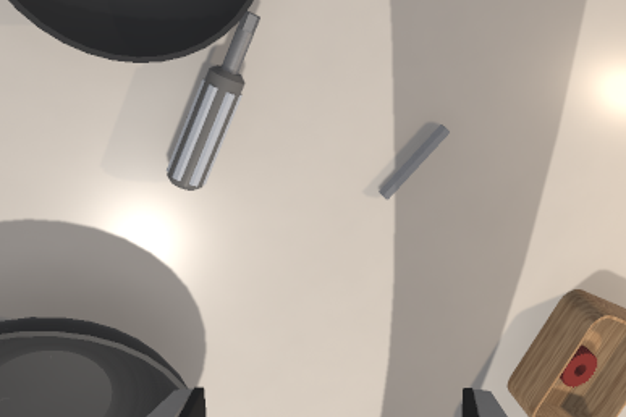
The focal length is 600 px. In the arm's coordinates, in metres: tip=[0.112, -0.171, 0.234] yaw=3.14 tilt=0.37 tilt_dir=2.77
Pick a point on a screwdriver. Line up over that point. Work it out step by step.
Screwdriver: pixel (212, 113)
Where the gripper would land: (213, 86)
Offset right in the picture ≈ -0.002 m
Offset up in the picture ≈ -0.016 m
Picture right, in the arm's axes = (cos(yaw), sin(yaw)) = (cos(3.14), sin(3.14)) = (-1.000, 0.002)
Picture up, in the arm's axes = (-sin(yaw), cos(yaw)) = (-0.002, -1.000)
Move = offset right × picture right + offset up × picture up = -0.002 × (-1.000, 0.002) + (-0.016) × (-0.002, -1.000) = (0.002, 0.016) m
New position = tip + move = (0.112, -0.171) + (0.002, 0.016) = (0.114, -0.155) m
Distance to move = √(0.002² + 0.016²) = 0.016 m
Lined up before moving (within 0.02 m)? 0.016 < 0.02, so yes
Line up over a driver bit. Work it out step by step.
Driver bit: pixel (414, 162)
Where the gripper would land: (213, 86)
Offset right in the picture ≈ 0.125 m
Offset up in the picture ≈ -0.064 m
Picture right, in the arm's axes = (cos(yaw), sin(yaw)) = (cos(3.14), sin(3.14)) = (-1.000, 0.002)
Picture up, in the arm's axes = (-sin(yaw), cos(yaw)) = (-0.002, -1.000)
Move = offset right × picture right + offset up × picture up = 0.125 × (-1.000, 0.002) + (-0.064) × (-0.002, -1.000) = (-0.125, 0.064) m
New position = tip + move = (0.112, -0.171) + (-0.125, 0.064) = (-0.013, -0.107) m
Distance to move = √((-0.125)² + 0.064²) = 0.140 m
Lined up before moving (within 0.02 m)? 0.140 ≥ 0.02, so no
